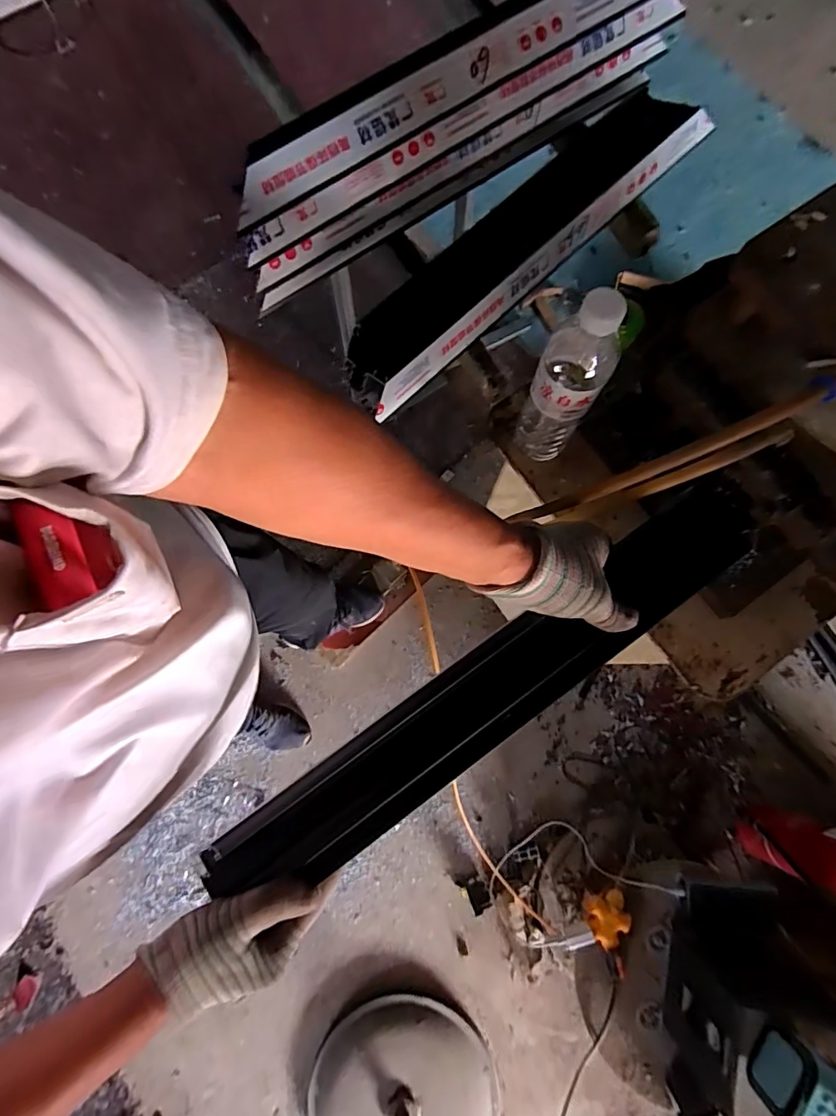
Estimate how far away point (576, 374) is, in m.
0.447
